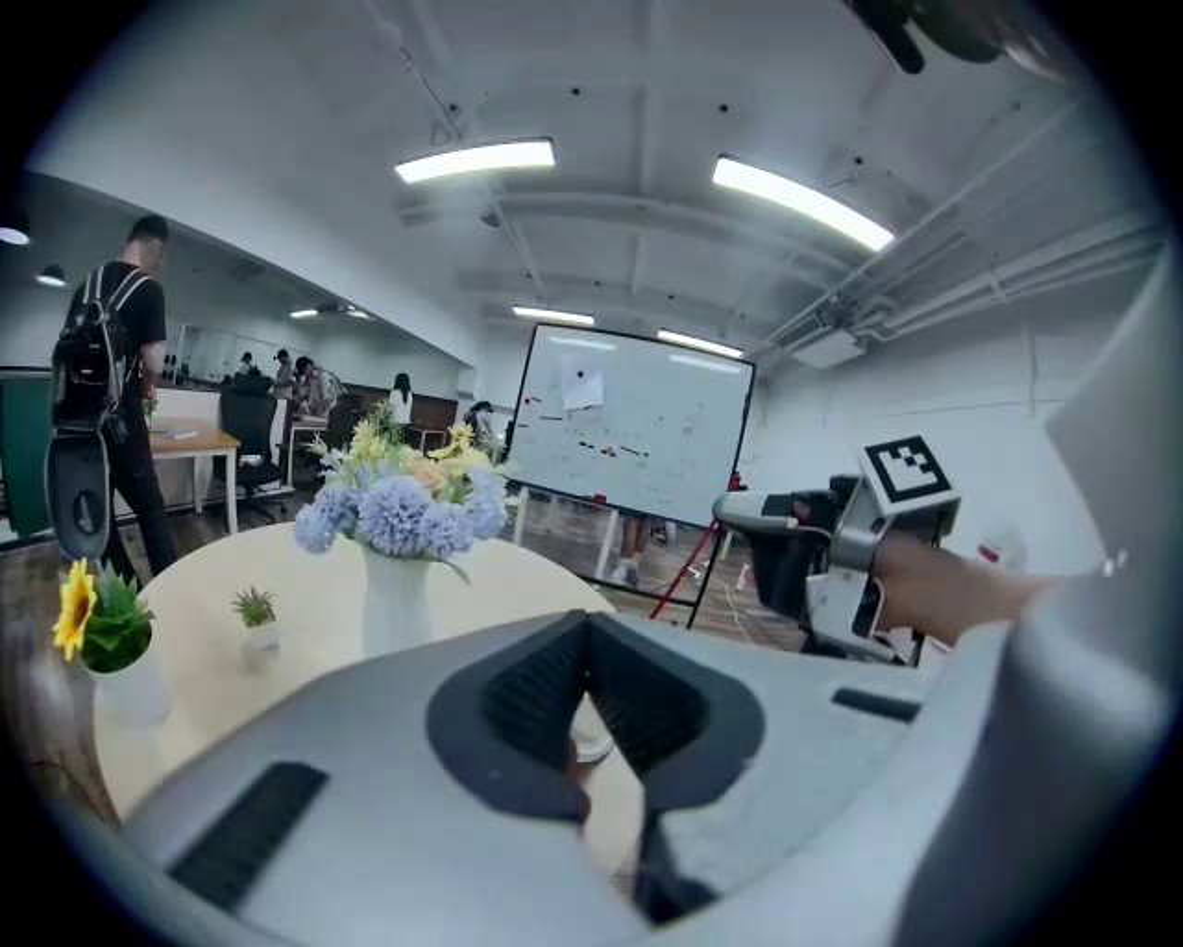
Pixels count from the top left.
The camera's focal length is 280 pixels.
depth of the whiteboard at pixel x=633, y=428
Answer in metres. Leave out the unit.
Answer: 1.36
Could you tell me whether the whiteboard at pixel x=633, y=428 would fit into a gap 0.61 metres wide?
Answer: No.
